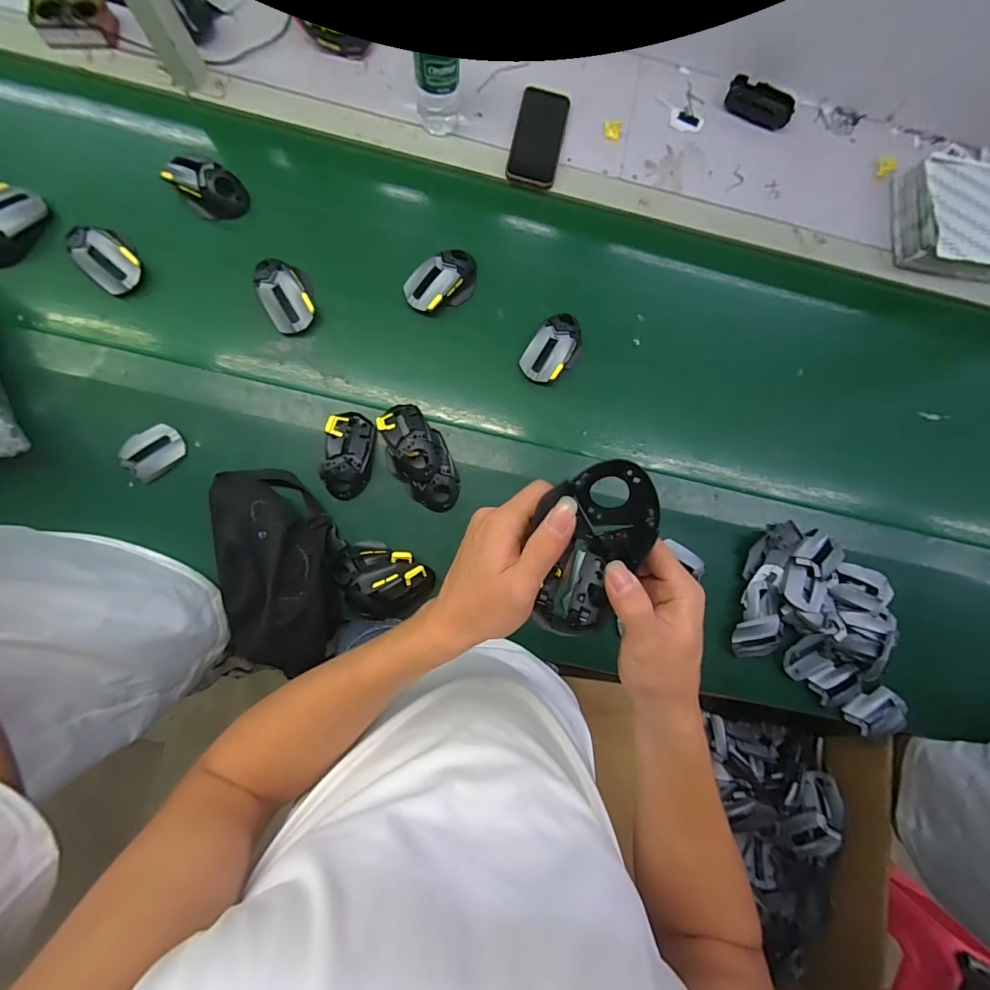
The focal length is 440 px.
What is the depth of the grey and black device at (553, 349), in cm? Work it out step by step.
Endpoints: (574, 317), (530, 381)
Physical size ≈ 11.6 cm
Size in pixels = sqrt((574 - 530)^2 + (381 - 317)^2) = 78 px
Distance = focal length * physical size / size in pixels = 440 * 11.6 / 78 = 65.4 cm
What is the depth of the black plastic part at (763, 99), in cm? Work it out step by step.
Endpoints: (728, 87), (791, 117)
Physical size ≈ 11.5 cm
Size in pixels = sqrt((791 - 728)^2 + (117 - 87)^2) = 70 px
Distance = focal length * physical size / size in pixels = 440 * 11.5 / 70 = 72.3 cm
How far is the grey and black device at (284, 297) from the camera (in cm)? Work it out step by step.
Endpoints: (264, 259), (304, 332)
Physical size ≈ 11.9 cm
Size in pixels = sqrt((304 - 264)^2 + (332 - 259)^2) = 83 px
Distance = focal length * physical size / size in pixels = 440 * 11.9 / 83 = 63.1 cm
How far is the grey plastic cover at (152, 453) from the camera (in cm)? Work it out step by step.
Endpoints: (125, 469), (179, 432)
Physical size ≈ 8.9 cm
Size in pixels = sqrt((179 - 125)^2 + (469 - 432)^2) = 65 px
Distance = focal length * physical size / size in pixels = 440 * 8.9 / 65 = 60.2 cm
